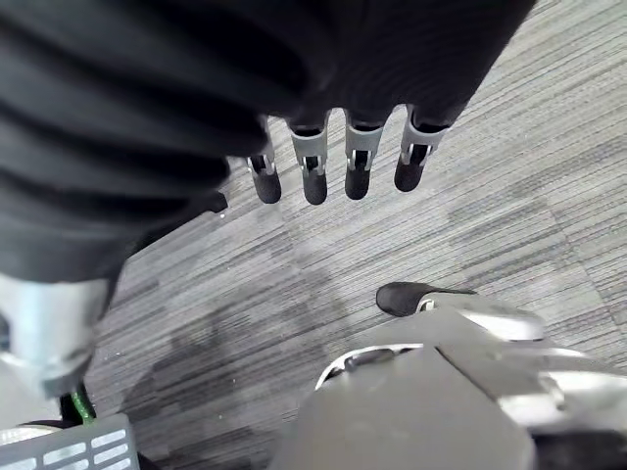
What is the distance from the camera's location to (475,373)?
0.205ft

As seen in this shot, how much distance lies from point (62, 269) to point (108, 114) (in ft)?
0.095

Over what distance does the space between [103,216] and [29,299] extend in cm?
2.4

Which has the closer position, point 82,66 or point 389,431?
point 82,66

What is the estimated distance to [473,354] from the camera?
0.232 ft

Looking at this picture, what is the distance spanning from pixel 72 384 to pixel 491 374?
0.112m

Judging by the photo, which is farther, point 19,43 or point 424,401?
point 424,401

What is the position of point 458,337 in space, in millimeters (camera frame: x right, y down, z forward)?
(44, 27, 86)

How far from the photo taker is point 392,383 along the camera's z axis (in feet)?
0.208

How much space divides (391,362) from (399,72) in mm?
61

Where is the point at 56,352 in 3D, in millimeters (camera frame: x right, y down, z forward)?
(-56, 24, 66)

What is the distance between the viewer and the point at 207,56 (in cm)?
3.1

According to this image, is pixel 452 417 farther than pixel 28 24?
Yes

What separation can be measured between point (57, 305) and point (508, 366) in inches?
3.62

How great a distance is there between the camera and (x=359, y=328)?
550 millimetres

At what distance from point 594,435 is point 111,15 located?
8.7cm

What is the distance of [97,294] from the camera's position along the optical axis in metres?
0.055

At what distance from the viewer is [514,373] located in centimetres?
6.2

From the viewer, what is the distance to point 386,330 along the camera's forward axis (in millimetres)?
135

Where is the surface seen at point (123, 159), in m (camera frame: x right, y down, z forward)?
(-0.025, -0.012, 0.040)

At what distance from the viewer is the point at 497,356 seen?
2.71 inches
